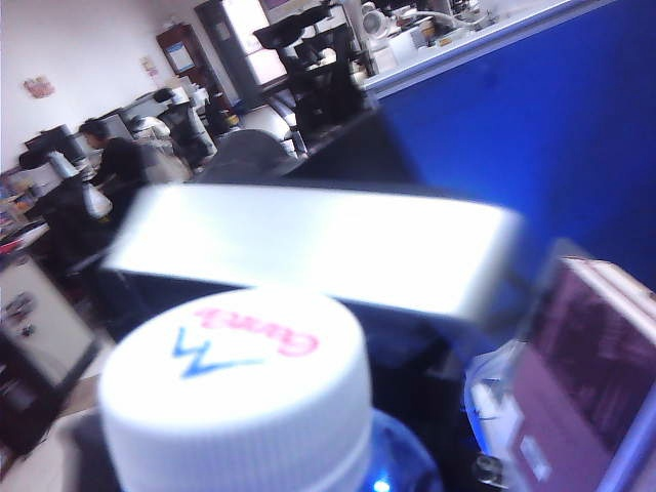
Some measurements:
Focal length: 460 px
the spot at pixel (466, 173) depth (from camera) ... 562 mm
less depth (the spot at pixel (617, 257) vs the spot at pixel (582, 350)) ... The spot at pixel (582, 350)
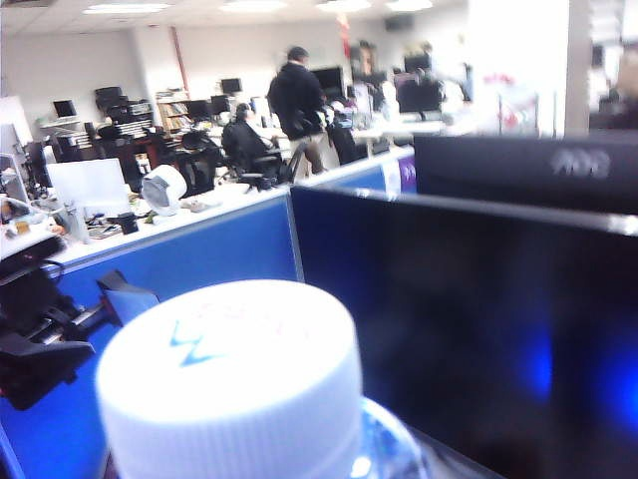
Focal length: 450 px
the spot at pixel (77, 308) depth (from camera) ... 467 mm
less depth (the spot at pixel (440, 188) vs the spot at pixel (339, 243)) ... The spot at pixel (339, 243)
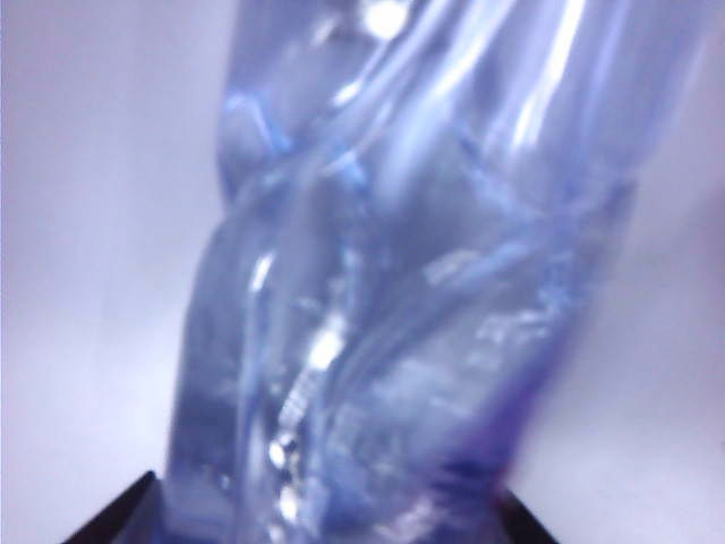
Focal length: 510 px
the spot at pixel (343, 149) depth (from camera) ... 102 mm
less depth (the spot at pixel (44, 397) vs the spot at pixel (608, 281)) ... The spot at pixel (608, 281)
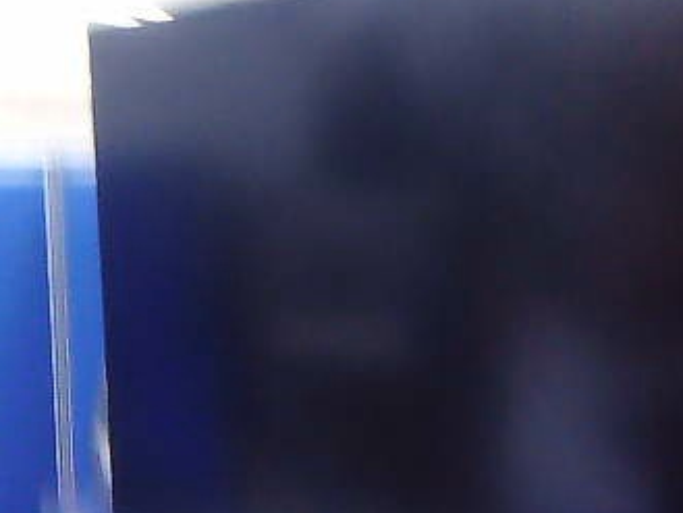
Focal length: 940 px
the spot at pixel (451, 38) depth (from camera) ... 510 mm
